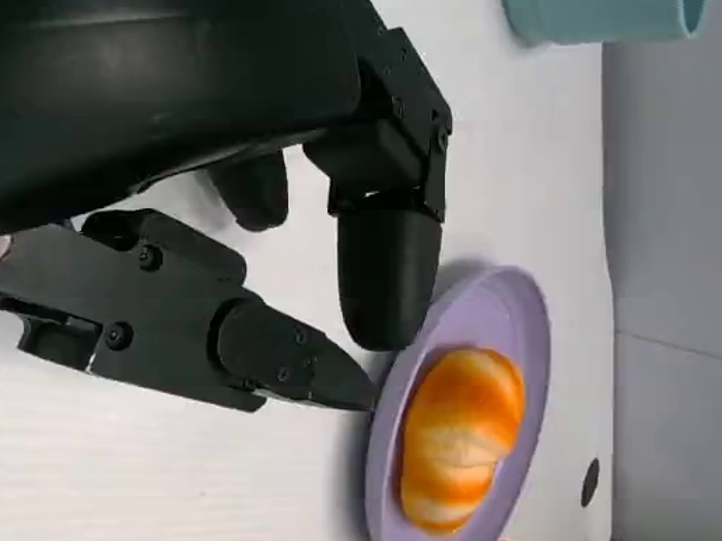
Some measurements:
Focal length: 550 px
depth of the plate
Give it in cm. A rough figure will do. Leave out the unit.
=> 36
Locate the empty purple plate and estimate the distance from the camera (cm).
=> not in frame
